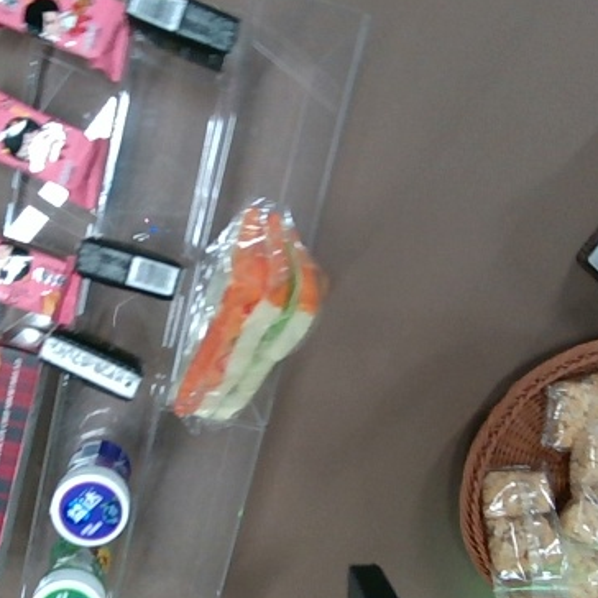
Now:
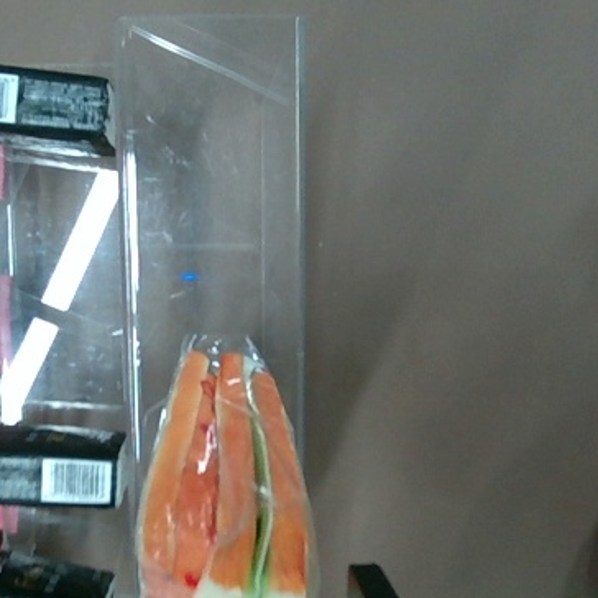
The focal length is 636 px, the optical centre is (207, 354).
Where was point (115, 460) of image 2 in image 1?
[181, 269]
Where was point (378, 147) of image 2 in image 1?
[385, 119]
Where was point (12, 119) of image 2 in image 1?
[174, 28]
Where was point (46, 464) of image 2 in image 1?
[136, 260]
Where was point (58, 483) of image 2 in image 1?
[140, 275]
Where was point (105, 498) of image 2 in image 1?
[168, 292]
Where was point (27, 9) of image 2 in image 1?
out of view
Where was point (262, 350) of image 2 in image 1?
[291, 219]
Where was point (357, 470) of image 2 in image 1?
[314, 346]
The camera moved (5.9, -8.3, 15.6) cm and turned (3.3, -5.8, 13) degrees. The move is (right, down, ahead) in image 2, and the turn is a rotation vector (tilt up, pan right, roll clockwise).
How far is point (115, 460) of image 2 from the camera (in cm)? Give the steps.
Match in image 1: (181, 269)
Lens distortion: small
Corrected for the turn = (181, 269) rotated by (-3.3, 5.8, -13) degrees = (231, 306)
Parallax in y = 306 - 460 = -154 px
Pixels from centre = 306 - 354 = -48 px
Depth = (focal length * move down - pixels from centre * move ahead) / parallax = (636 * (-8.3) - (-48) * 15.6) / (-154) = (-5278.8 - (-748.8)) / (-154) = -4530 / (-154) = 29.4 cm
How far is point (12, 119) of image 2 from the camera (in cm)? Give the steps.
Match in image 1: (174, 28)
Lens distortion: small
Corrected for the turn = (174, 28) rotated by (-3.3, 5.8, -13) degrees = (172, 82)
Parallax in x = 172 - 12 = 160 px
Pixels from centre = 172 - 207 = -35 px
Depth = (focal length * move right - pixels from centre * move ahead) / parallax = (636 * 5.9 - (-35) * 15.6) / 160 = (3752.4 - (-546)) / 160 = 4298.4 / 160 = 26.9 cm
